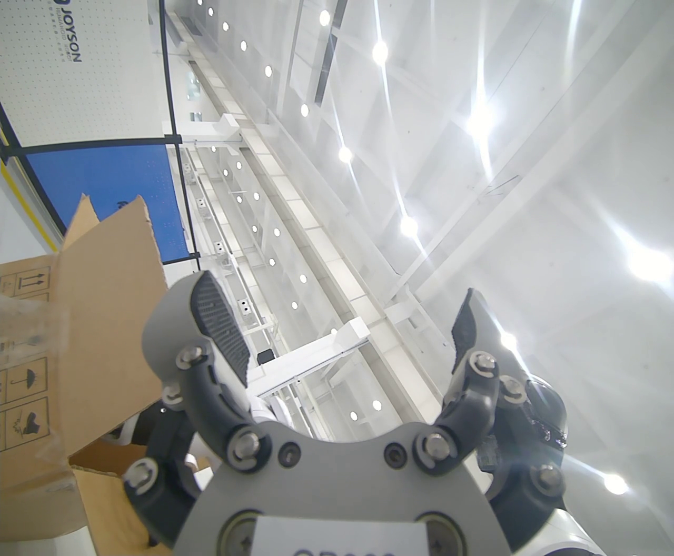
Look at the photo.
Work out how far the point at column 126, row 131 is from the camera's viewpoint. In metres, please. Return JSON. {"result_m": 1.73}
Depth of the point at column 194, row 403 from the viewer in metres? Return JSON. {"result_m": 0.07}
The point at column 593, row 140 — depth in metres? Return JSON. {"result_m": 1.82}
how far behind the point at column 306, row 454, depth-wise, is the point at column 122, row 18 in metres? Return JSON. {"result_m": 1.25}
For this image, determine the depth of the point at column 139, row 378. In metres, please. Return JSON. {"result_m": 0.18}
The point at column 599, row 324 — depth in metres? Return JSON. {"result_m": 2.15}
